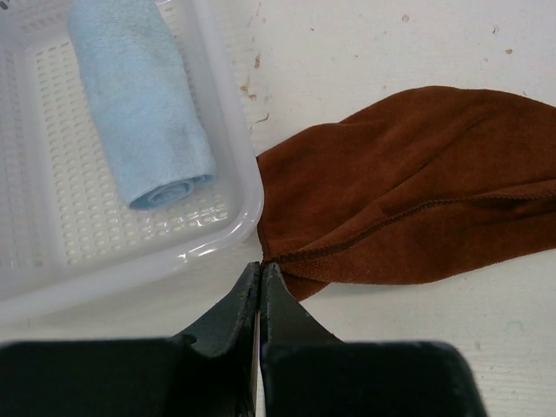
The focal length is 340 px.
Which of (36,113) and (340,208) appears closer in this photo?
(340,208)

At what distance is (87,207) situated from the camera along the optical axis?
0.344 meters

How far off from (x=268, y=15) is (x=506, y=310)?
0.376 meters

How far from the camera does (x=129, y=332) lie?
1.045 ft

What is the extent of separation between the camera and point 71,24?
0.953 ft

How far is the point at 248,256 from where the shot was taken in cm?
32.0

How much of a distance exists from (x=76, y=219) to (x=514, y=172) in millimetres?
428

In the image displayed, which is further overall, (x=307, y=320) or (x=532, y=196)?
(x=532, y=196)

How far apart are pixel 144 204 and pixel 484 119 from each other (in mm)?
324

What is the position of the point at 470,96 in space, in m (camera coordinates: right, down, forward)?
(0.176, -0.108, 0.317)

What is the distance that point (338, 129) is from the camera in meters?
0.321

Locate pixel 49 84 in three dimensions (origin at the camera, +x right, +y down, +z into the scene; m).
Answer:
(-0.263, -0.142, 0.375)

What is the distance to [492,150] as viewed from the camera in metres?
0.314

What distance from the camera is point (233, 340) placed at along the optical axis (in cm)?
7.0

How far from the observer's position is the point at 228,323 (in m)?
0.083

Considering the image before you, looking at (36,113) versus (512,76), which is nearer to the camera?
(512,76)

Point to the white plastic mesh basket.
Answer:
(52,226)

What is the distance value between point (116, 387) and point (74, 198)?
376mm
